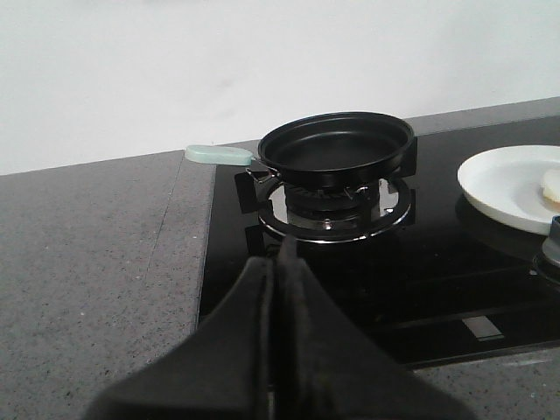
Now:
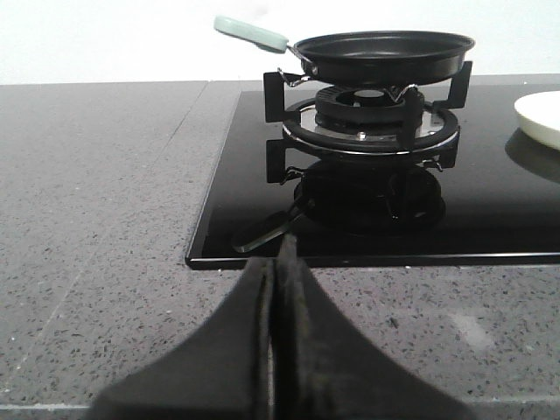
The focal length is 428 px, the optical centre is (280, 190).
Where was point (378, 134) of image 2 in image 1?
[341, 218]
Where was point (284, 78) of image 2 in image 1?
[253, 176]
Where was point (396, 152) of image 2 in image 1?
[358, 238]
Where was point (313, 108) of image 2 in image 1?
[282, 190]
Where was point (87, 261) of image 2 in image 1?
hidden
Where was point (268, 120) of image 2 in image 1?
[243, 211]
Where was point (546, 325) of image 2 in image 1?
out of view
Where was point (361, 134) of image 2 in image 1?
[327, 221]
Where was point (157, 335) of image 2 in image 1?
out of view
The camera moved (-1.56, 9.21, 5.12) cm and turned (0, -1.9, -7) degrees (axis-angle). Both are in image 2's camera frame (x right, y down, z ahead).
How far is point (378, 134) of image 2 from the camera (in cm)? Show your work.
In image 1: (341, 218)
Lens distortion: small
Corrected for the turn = (341, 218) rotated by (0, 1.9, 7) degrees = (352, 226)
Parallax in y = 226 − 134 = 92 px
Pixels from centre = 226 − 190 = 36 px
Depth = (focal length × move down − pixels from centre × move ahead) ÷ parallax = (428 × 9.21 − 36 × 5.12) ÷ 92 = (3941.88 − 184.32) ÷ 92 = 3757.56 ÷ 92 = 40.8 cm
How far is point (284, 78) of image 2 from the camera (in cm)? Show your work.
In image 1: (253, 176)
Lens distortion: small
Corrected for the turn = (253, 176) rotated by (0, 1.9, 7) degrees = (269, 174)
Parallax in y = 174 − 78 = 96 px
Pixels from centre = 174 − 190 = -16 px
Depth = (focal length × move down − pixels from centre × move ahead) ÷ parallax = (428 × 9.21 − (-16) × 5.12) ÷ 96 = (3941.88 − (-81.92)) ÷ 96 = 4023.8 ÷ 96 = 41.9 cm
